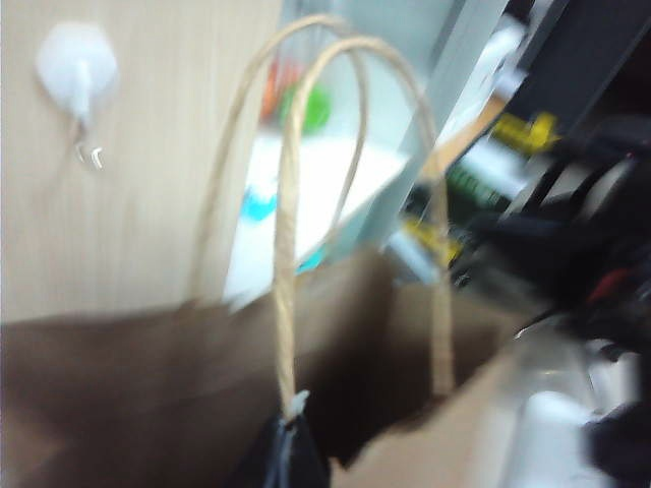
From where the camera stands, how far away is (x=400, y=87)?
75.7 cm

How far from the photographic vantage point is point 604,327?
273mm

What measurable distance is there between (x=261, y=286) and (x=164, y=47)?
1.057 ft

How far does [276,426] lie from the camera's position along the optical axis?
89mm

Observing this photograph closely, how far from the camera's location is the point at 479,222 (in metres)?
0.304

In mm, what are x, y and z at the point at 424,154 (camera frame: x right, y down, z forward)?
(159, -160, 811)

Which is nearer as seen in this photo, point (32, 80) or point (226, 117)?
point (32, 80)

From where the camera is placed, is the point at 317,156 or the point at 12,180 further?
the point at 317,156

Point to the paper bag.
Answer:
[153,397]

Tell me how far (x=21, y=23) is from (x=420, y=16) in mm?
647

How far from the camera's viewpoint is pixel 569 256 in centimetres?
29.0

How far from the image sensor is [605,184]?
1.033 ft

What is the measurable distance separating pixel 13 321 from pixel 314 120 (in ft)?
1.846

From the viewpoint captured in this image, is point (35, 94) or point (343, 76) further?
point (343, 76)

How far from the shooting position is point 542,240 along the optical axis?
0.958 feet

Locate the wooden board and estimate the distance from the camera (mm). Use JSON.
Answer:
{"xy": [153, 202], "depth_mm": 253}

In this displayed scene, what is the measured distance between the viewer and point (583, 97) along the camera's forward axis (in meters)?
1.440

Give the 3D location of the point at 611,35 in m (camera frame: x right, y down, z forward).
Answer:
(0.794, -0.601, 1.321)

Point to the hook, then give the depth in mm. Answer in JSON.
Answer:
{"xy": [79, 75], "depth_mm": 177}

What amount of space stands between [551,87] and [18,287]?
1.570m
